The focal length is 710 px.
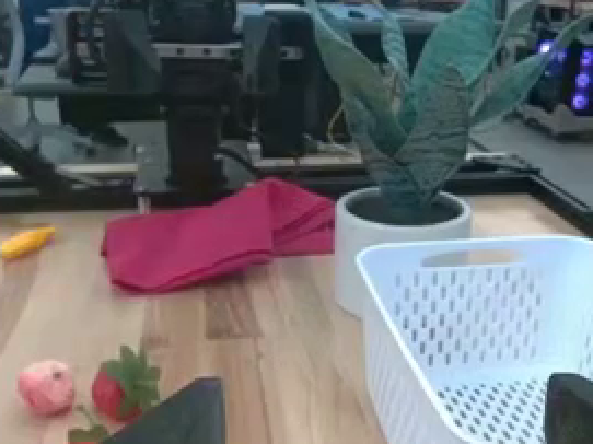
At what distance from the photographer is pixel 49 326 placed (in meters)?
0.497

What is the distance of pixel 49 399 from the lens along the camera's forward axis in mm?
389

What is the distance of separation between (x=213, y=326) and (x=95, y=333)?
0.264ft

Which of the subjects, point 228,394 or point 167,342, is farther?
point 167,342

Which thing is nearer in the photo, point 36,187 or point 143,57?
point 143,57

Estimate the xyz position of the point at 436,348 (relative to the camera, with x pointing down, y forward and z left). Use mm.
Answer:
(77, 424, -85)

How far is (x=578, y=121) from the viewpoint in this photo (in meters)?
4.730

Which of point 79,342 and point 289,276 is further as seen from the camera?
point 289,276

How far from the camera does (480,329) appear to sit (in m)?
0.425

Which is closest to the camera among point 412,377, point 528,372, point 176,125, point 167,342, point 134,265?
point 412,377

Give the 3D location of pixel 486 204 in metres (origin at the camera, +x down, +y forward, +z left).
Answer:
(-0.018, 0.764, -0.206)

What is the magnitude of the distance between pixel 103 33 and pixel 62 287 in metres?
0.194

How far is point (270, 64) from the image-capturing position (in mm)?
548

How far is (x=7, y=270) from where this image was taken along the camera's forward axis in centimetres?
59.0

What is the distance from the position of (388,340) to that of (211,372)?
0.528 ft

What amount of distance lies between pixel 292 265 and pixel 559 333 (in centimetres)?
24.0

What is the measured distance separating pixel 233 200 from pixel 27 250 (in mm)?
183

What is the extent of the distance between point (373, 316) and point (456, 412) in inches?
3.63

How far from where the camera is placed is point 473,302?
420mm

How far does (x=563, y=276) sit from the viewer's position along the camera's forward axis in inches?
16.54

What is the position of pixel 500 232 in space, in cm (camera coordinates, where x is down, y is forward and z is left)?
(1.1, 68.3, -19.7)

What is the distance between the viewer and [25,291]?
1.812 feet

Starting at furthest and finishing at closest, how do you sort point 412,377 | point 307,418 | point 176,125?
point 176,125
point 307,418
point 412,377
